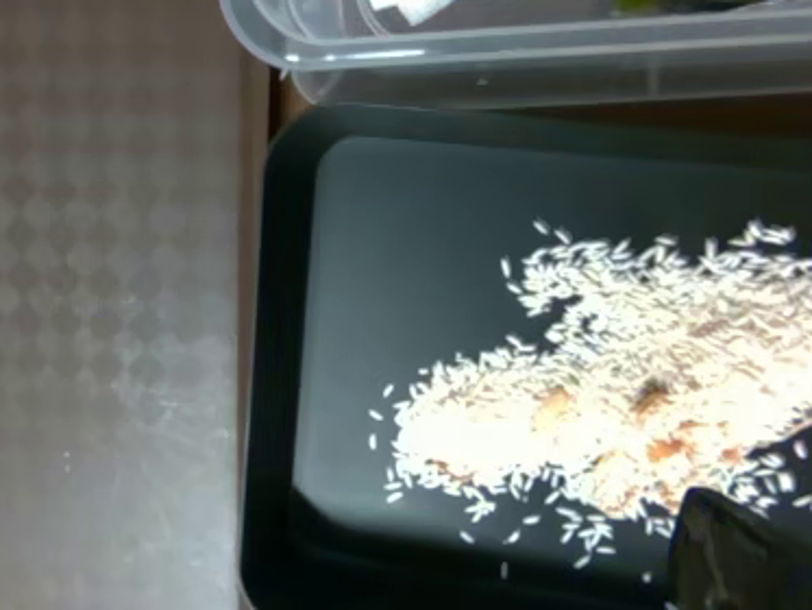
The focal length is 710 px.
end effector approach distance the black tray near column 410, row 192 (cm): 17
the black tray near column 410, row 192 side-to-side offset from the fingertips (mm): 33 right
